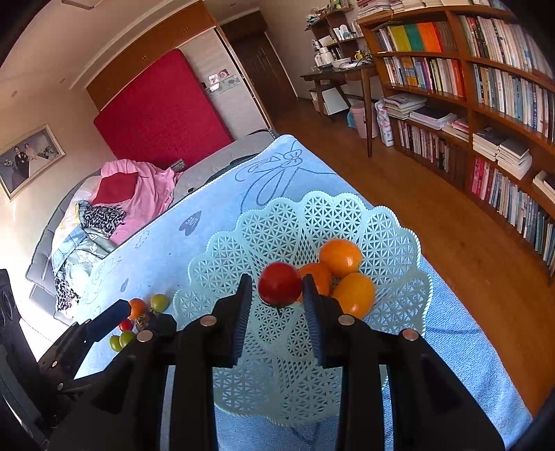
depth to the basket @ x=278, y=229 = 24 centimeters
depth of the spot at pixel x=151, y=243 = 46 centimeters
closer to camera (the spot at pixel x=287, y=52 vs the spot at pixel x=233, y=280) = The spot at pixel x=233, y=280
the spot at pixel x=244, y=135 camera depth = 309 centimeters
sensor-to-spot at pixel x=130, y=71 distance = 206 centimeters
